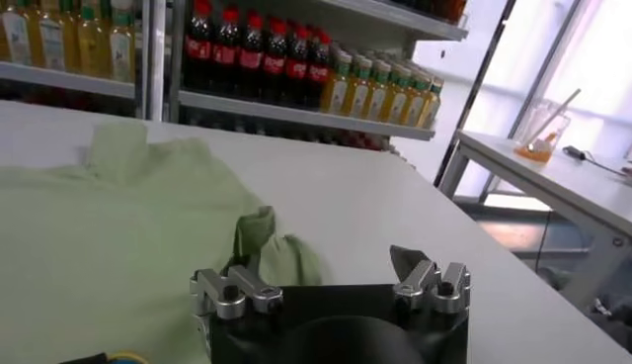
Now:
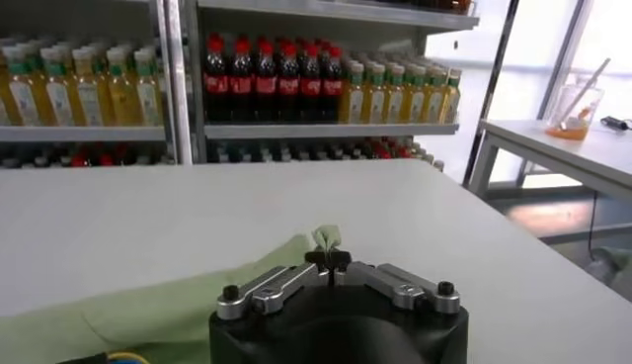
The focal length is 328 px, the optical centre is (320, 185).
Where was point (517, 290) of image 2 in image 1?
[474, 286]
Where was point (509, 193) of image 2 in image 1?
[472, 207]
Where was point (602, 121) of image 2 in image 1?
[564, 149]
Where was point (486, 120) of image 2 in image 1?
[461, 130]
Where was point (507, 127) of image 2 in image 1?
[480, 139]
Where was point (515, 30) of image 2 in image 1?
[499, 49]
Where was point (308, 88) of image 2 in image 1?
[293, 70]
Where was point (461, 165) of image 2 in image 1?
[431, 173]
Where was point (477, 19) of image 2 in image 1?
[466, 32]
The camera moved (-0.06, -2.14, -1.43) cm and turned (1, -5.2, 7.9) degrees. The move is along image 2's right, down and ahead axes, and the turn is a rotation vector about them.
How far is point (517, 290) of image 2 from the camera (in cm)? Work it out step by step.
Match in image 1: (474, 286)
Lens distortion: small
Without the rotation = (474, 286) rotated by (-1, 5.2, -7.9) degrees = (527, 272)
Disparity in y = 272 - 290 = -18 px
Pixels from centre = 272 - 185 = 87 px
Depth = (focal length * move down - pixels from centre * move ahead) / disparity = (328 * (-2.14) - 87 * (-1.43)) / (-18) = (-701.92 - (-124.41)) / (-18) = -577.51 / (-18) = 32.1 cm
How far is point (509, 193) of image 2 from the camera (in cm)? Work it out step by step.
Match in image 1: (472, 207)
Lens distortion: small
Without the rotation = (472, 207) rotated by (-1, 5.2, -7.9) degrees = (512, 190)
Disparity in x = 512 - 509 = 3 px, too small to triangulate
Depth: about 231.6 cm
